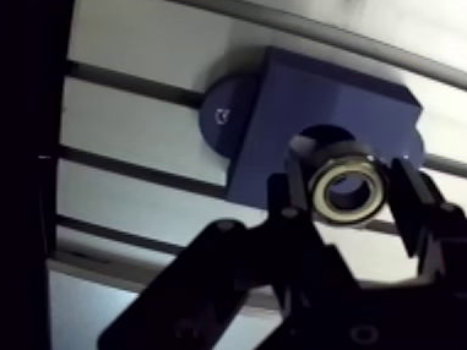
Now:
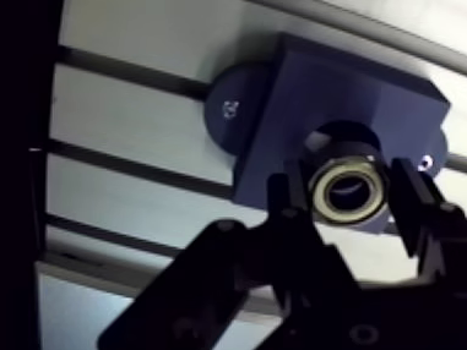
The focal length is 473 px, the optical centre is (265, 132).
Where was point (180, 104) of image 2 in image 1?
[177, 112]
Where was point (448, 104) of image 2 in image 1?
[420, 108]
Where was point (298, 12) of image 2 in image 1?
[282, 28]
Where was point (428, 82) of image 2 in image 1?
[403, 88]
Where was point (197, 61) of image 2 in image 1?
[192, 73]
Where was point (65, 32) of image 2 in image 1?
[73, 48]
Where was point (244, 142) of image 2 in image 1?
[235, 146]
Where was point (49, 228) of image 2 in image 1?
[59, 228]
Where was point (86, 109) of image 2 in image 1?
[93, 118]
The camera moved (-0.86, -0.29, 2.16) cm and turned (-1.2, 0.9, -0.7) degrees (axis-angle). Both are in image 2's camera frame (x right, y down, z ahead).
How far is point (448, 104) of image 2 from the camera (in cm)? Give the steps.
Match in image 1: (420, 108)
Lens distortion: too large to triangulate
Depth: about 18.8 cm
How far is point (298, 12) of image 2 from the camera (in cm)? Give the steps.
Match in image 1: (282, 28)
Lens distortion: small
Without the rotation = (282, 28) rotated by (1.2, -0.9, 0.7) degrees = (276, 18)
Shift in x = 276 - 298 = -22 px
Pixels from centre = 276 - 265 = 11 px
Depth = (focal length * move right - pixels from centre * move ahead) / shift = (473 * (-0.86) - 11 * 2.16) / (-22) = (-406.78 - 23.76) / (-22) = -430.54 / (-22) = 19.6 cm
